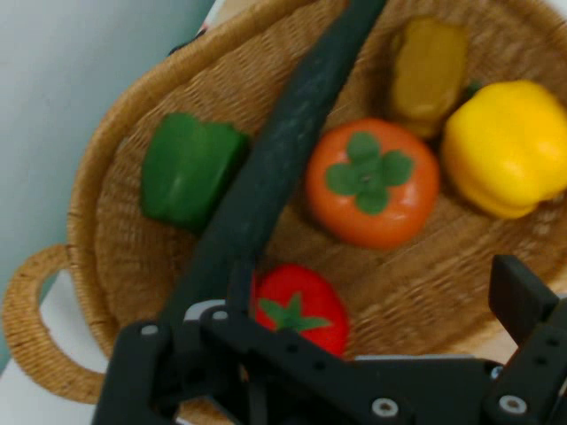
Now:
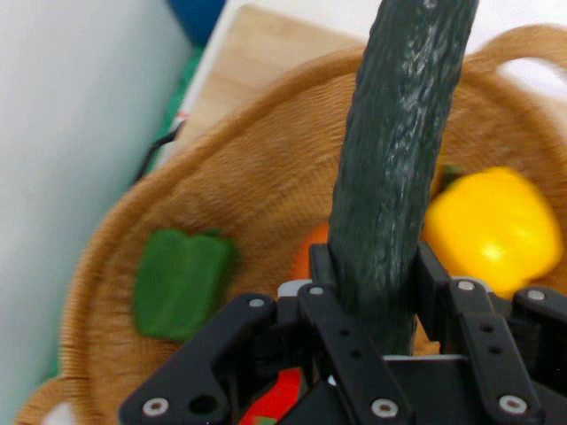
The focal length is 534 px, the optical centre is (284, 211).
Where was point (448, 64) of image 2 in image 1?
out of view
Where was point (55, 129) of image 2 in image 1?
[78, 37]
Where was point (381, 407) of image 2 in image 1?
on the gripper
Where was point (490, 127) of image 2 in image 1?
[521, 44]
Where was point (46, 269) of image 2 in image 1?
[57, 182]
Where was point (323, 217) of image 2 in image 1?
[340, 125]
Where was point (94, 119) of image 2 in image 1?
[118, 35]
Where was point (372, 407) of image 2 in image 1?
on the gripper
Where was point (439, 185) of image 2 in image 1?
[463, 96]
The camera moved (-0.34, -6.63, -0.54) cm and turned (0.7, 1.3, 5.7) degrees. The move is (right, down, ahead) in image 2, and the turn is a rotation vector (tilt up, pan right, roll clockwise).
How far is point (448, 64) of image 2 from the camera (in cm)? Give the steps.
In image 1: out of view, so can't triangulate
Depth by eye ≈ 16.4 cm
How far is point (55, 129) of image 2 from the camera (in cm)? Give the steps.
In image 1: (78, 37)
Lens distortion: small
Corrected for the turn = (78, 37) rotated by (-0.7, -1.3, -5.7) degrees = (49, 65)
Shift in y = 65 - 129 = -64 px
Pixels from centre = 65 - 211 = -146 px
Depth = (focal length · move down - pixels from centre · move ahead) / shift = (534 · (-6.63) - (-146) · (-0.54)) / (-64) = (-3540.42 - 78.84) / (-64) = -3619.26 / (-64) = 56.6 cm
